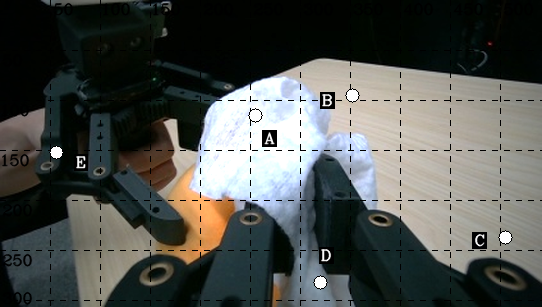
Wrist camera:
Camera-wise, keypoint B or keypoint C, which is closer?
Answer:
keypoint C
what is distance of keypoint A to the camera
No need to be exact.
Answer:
3 in
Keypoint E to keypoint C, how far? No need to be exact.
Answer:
12 in
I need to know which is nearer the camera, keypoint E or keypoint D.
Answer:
keypoint D
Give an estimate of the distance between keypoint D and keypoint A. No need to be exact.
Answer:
2 in
